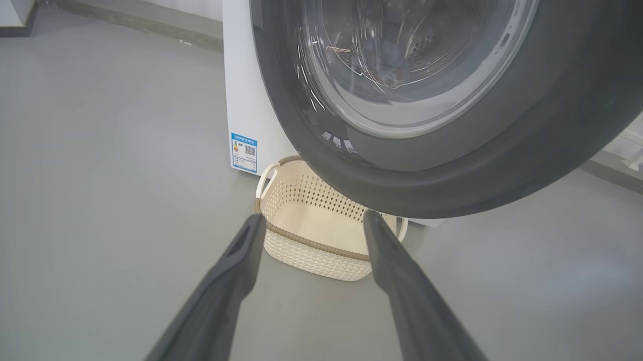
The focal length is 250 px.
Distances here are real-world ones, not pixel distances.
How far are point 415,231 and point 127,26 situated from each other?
4.972 ft

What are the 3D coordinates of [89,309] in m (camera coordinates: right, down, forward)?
(-0.374, 0.217, 0.376)

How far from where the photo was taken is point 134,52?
99.2 cm

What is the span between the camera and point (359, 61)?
1.390ft

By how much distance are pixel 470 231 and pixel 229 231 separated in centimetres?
63.2

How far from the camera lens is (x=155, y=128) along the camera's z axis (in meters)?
0.702

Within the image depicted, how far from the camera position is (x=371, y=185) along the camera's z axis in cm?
32.7

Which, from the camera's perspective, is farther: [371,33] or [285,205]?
[285,205]

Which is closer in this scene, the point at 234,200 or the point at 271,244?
the point at 271,244

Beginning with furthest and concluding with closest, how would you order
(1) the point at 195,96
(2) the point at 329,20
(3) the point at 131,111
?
(1) the point at 195,96 → (3) the point at 131,111 → (2) the point at 329,20

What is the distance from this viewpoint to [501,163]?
0.722 ft

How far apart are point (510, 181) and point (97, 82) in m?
1.133

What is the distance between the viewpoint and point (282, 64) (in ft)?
1.338

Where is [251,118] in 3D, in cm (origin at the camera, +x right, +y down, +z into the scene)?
(-14.7, -12.1, 52.2)

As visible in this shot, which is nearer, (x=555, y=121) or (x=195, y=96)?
(x=555, y=121)

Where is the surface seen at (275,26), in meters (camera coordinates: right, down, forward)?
(-0.071, -0.229, 0.373)

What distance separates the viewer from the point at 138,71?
897mm

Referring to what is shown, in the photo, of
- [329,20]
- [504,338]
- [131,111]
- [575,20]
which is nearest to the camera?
[575,20]

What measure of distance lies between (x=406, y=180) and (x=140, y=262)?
48.5 centimetres

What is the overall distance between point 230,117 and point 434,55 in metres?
0.413

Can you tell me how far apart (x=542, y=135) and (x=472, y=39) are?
0.252 meters

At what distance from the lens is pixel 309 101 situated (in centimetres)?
42.4

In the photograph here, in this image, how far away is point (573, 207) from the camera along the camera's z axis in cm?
89.9
